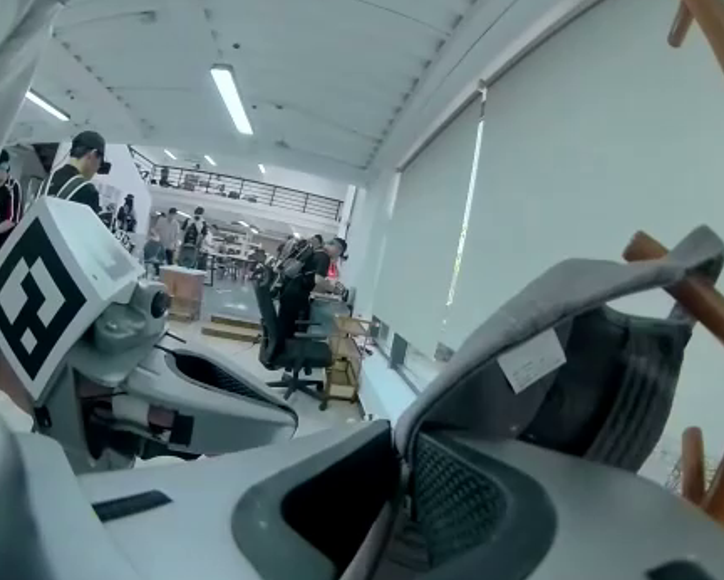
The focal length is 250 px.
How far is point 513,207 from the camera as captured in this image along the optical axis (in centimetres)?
98.3

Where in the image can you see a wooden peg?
[719, 317]

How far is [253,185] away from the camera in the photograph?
14.003 feet

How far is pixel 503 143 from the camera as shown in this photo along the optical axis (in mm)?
1111

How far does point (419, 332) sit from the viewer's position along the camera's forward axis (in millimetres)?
1711

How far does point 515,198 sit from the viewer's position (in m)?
0.976

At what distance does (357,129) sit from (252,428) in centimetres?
343.9

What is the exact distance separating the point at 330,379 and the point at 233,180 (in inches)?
153.36

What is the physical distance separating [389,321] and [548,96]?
2.049 meters

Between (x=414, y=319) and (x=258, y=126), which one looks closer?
(x=414, y=319)

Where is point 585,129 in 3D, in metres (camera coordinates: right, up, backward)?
(0.774, 0.595, -0.614)

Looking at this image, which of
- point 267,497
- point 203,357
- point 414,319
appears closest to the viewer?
point 267,497

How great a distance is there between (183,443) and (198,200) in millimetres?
5154

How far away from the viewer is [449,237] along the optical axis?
153.5cm

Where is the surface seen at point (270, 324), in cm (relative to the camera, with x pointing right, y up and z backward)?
(-74.5, -27.3, -202.2)

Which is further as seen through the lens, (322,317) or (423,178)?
(322,317)

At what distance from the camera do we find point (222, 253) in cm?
423.4

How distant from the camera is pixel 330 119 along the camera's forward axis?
2.743m
